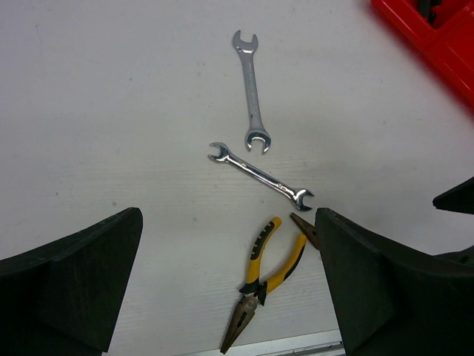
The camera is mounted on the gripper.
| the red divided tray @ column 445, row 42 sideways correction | Right: 11.7 inches |
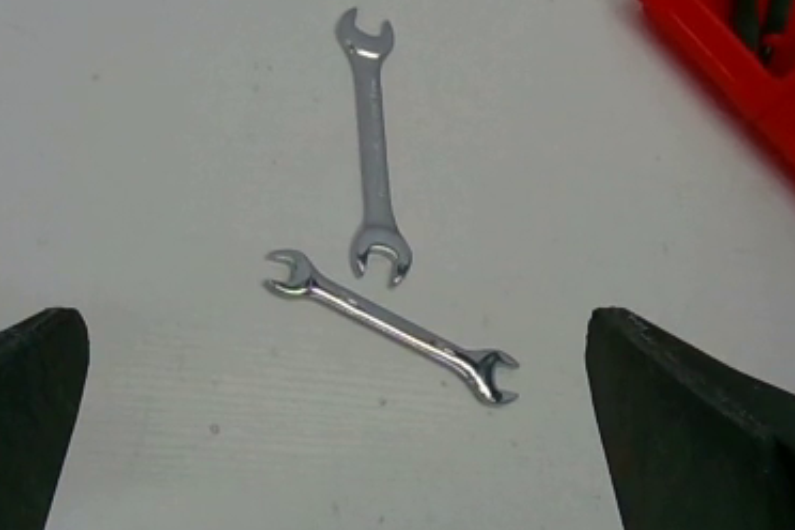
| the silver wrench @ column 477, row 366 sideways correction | Right: 2.5 inches |
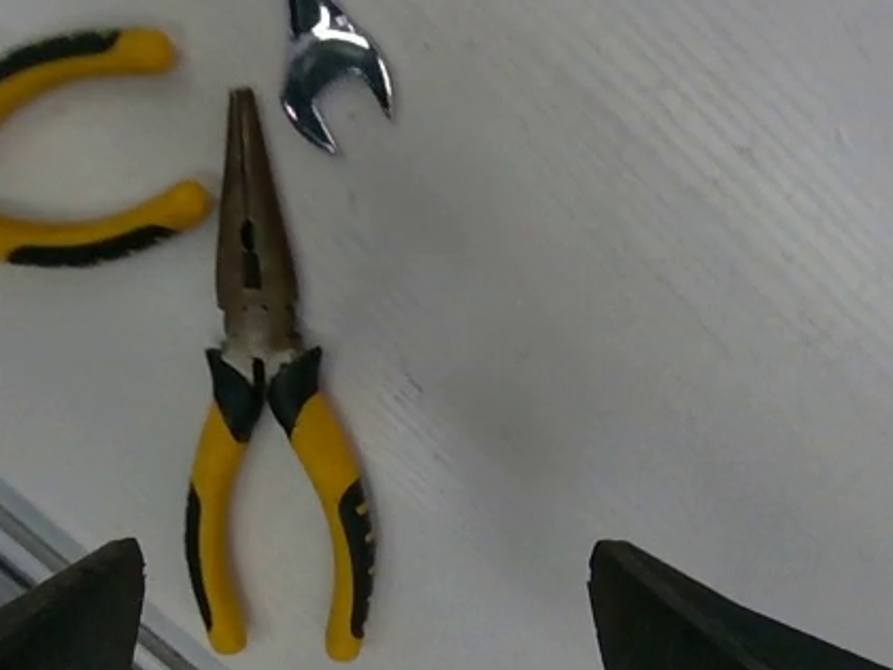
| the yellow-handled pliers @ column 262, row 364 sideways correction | Left: 1.1 inches |
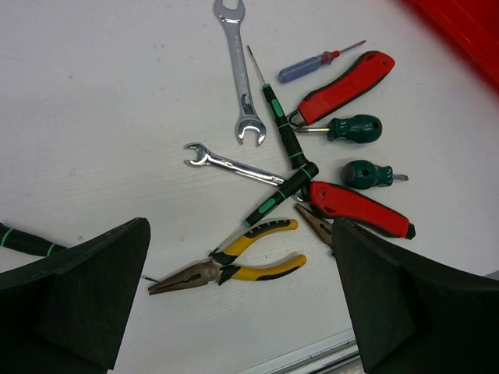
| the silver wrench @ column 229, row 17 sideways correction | Left: 0.7 inches |
